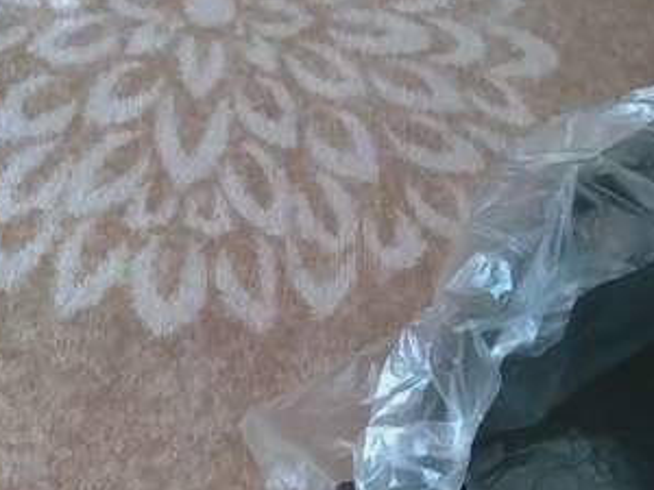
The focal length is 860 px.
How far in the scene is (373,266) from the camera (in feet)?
1.583

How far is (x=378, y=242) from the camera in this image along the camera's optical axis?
1.610ft

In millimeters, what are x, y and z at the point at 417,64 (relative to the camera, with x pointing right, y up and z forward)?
(58, 115, 556)

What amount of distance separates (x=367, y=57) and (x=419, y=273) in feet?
0.500

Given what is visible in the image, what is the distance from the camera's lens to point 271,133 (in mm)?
514

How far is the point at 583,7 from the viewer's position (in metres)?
0.603

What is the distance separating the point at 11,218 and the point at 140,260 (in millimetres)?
71

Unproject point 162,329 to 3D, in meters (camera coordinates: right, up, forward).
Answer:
(-0.085, -0.044, 0.446)

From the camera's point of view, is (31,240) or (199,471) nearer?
(199,471)

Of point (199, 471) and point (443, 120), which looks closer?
point (199, 471)

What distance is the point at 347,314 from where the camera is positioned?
18.36 inches

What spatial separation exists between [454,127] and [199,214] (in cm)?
16.9

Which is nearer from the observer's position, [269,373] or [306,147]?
[269,373]

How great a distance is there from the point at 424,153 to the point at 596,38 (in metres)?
0.167

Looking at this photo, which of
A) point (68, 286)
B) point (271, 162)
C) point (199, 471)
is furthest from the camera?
point (271, 162)

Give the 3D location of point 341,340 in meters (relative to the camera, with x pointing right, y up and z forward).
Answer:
(0.008, -0.052, 0.459)

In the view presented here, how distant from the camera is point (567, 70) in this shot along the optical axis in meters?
0.574

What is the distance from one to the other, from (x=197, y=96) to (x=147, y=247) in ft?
0.342

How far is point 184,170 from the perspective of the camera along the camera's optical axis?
49.3 centimetres

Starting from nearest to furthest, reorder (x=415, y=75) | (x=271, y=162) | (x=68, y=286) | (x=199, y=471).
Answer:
(x=199, y=471) < (x=68, y=286) < (x=271, y=162) < (x=415, y=75)

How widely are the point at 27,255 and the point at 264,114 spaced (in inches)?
6.30

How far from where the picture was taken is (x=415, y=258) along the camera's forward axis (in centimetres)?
49.0

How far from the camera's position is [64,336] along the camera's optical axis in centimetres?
43.7
